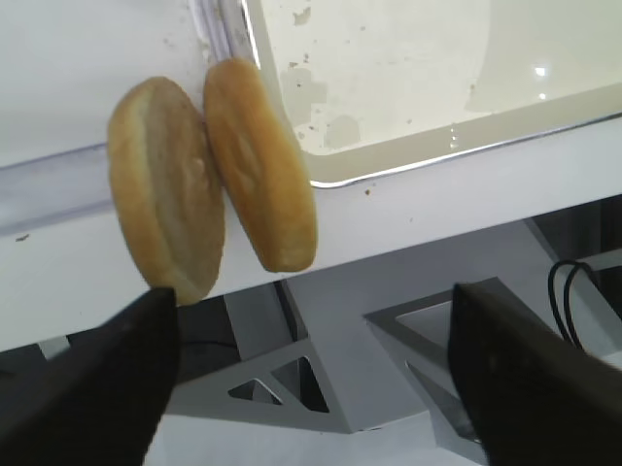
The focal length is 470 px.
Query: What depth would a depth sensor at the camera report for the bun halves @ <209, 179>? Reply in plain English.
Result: Looking through the camera, the bun halves @ <209, 179> is about 215 millimeters away.
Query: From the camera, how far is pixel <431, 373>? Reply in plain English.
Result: Pixel <431, 373> is at a depth of 399 millimeters.
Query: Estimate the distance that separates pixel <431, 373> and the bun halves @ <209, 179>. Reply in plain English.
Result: The estimated distance from the bun halves @ <209, 179> to pixel <431, 373> is 278 millimeters.
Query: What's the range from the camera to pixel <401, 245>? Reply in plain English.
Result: The range from the camera to pixel <401, 245> is 293 millimeters.
